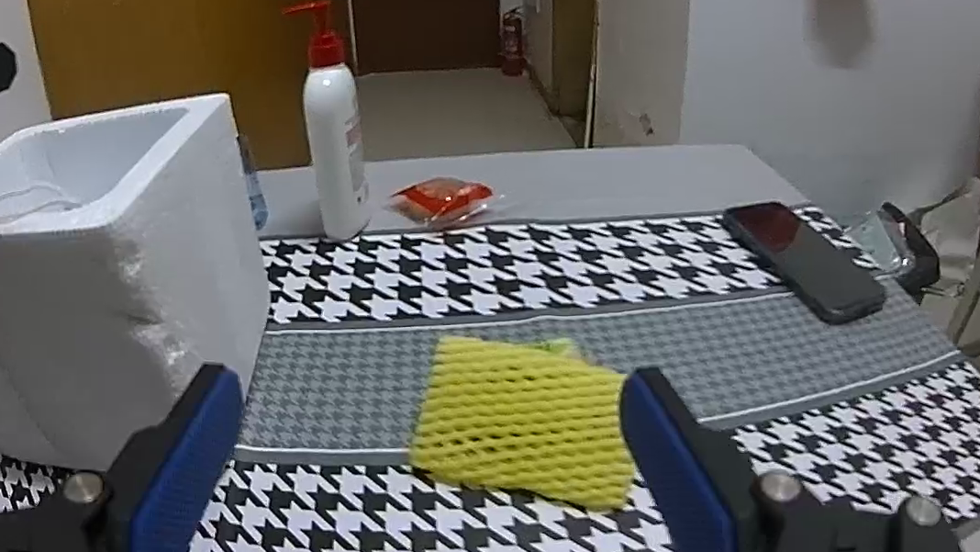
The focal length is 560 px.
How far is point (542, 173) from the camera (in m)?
0.579
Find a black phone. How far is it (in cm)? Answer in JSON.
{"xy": [801, 260], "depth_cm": 38.4}
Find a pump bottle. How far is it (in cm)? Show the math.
Location: (338, 145)
Opposite edges: (305, 123), (359, 115)
Apparent size = √((359 - 305)² + (123 - 115)²) = 55 px
Real size ≈ 4.5 cm
Distance = focal length × real size / apparent size = 560 × 4.5 / 55 = 45.8 cm
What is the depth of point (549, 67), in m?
3.019
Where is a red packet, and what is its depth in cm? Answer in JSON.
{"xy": [441, 199], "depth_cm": 49.0}
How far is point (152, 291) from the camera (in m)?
0.214
